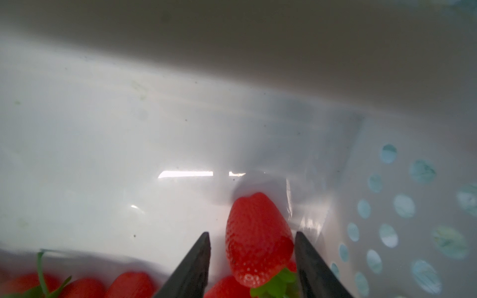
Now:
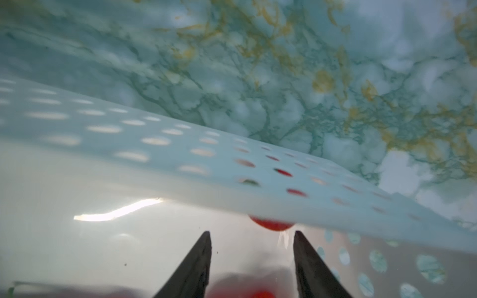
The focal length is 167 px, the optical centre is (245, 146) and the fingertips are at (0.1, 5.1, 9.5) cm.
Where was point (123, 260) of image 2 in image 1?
[132, 231]
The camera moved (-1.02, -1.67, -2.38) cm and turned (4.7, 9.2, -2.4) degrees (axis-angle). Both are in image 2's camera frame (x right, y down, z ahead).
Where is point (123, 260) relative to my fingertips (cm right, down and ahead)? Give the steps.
Same point in image 1: (132, 231)
Lens distortion: small
Corrected for the turn = (132, 231) rotated by (-4.7, -9.2, 2.4) degrees = (75, 257)
Shift in x = 75 - 123 = -48 px
Pixels from centre = 75 - 245 = -170 px
Depth = (focal length * move right - pixels from centre * move ahead) / shift = (167 * (-1.02) - (-170) * (-2.38)) / (-48) = (-170.34 - 404.6) / (-48) = -574.94 / (-48) = 12.0 cm
Right of the camera ~ -8.8 cm
Down from the camera ~ 7.6 cm
From the fingertips = (right, down, depth) - fingertips = (-8.8, 7.6, 12.0) - (0.1, 5.1, 9.5) = (-8.9, 2.5, 2.5) cm
Would the fingertips close on that exact spot? no
